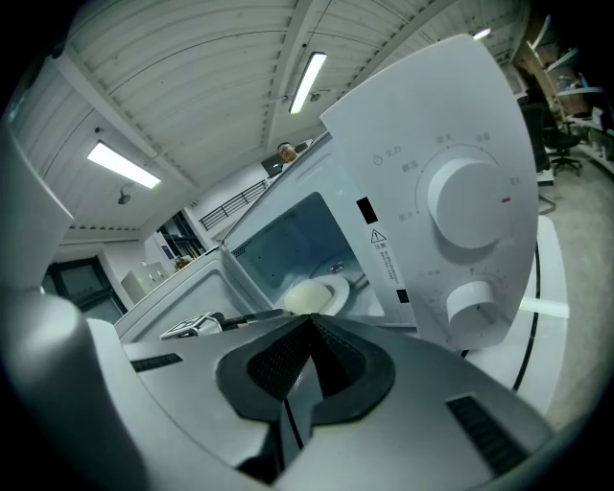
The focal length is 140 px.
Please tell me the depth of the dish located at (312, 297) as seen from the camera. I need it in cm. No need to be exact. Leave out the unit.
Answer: 22
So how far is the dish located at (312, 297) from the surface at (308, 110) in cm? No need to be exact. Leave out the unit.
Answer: 408
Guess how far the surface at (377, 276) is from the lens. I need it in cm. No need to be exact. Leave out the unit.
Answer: 14
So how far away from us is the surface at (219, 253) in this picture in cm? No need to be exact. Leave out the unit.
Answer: 30
